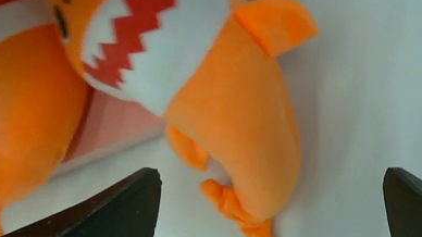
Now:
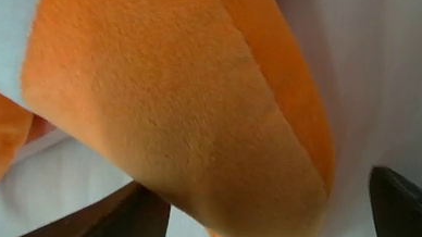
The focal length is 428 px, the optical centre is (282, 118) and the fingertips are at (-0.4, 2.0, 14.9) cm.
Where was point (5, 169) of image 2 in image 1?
[49, 177]
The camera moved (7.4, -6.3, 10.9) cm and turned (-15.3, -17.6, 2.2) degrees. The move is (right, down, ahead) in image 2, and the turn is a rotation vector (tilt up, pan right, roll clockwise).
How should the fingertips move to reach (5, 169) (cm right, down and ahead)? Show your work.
In image 1: (49, 177)
Lens distortion: small
Corrected for the turn = (49, 177) rotated by (15.3, 17.6, -2.2) degrees = (200, 67)
Shift in x = 200 - 5 = 195 px
Pixels from centre = 200 - 282 = -82 px
Depth = (focal length * move right - pixels from centre * move ahead) / shift = (428 * 7.4 - (-82) * 10.9) / 195 = (3167.2 - (-893.8)) / 195 = 4061 / 195 = 20.8 cm
Right of the camera = (x - centre x) * depth / focal length = (5 - 282) * 20.8 / 428 = -13.5 cm
Down from the camera = (y - centre y) * depth / focal length = (169 - 118) * 20.8 / 428 = 2.5 cm
Offset = (right, down, depth) - fingertips = (-13.5, 2.5, 20.8) - (-0.4, 2.0, 14.9) = (-13.1, 0.5, 5.9) cm
Between the fingers? no
